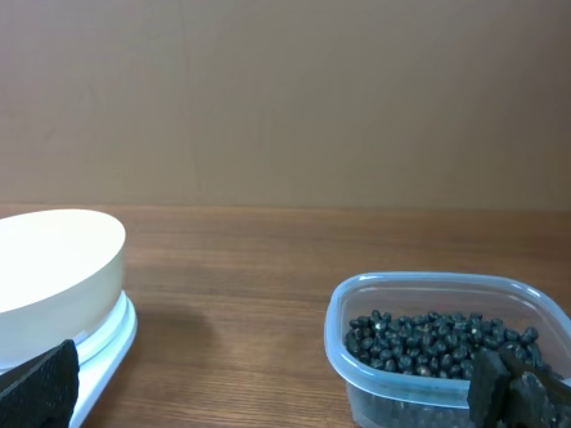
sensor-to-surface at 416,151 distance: 588 mm
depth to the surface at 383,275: 334 mm
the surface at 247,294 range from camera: 441 mm
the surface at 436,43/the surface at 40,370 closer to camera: the surface at 40,370
